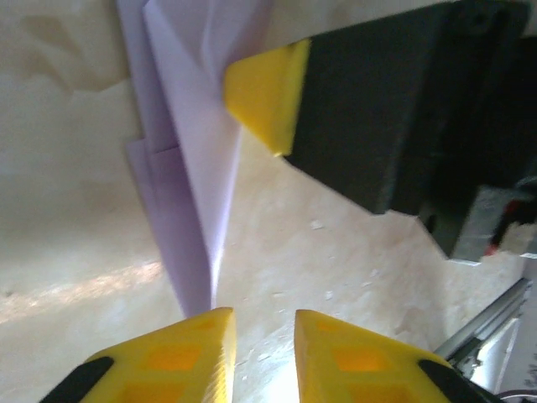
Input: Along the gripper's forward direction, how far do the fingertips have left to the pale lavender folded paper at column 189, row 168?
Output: 5.3 cm
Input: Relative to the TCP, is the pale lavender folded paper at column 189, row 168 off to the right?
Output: no
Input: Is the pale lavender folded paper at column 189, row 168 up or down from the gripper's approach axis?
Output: up
